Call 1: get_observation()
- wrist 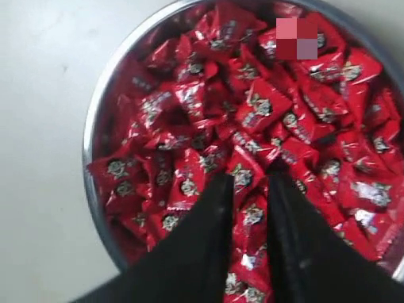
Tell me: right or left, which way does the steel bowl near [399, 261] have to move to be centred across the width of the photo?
left
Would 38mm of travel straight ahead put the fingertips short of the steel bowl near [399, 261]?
yep
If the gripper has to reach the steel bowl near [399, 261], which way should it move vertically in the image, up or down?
down
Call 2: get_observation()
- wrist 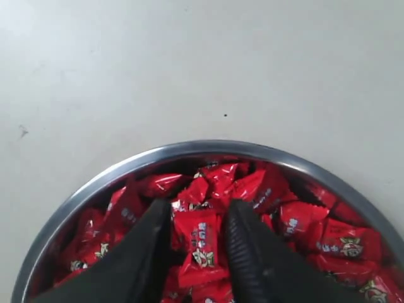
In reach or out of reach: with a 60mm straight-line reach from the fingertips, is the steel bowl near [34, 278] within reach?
nope
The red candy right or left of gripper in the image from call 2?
right
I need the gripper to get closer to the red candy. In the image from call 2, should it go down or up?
down
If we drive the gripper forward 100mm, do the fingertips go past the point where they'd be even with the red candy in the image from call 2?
yep
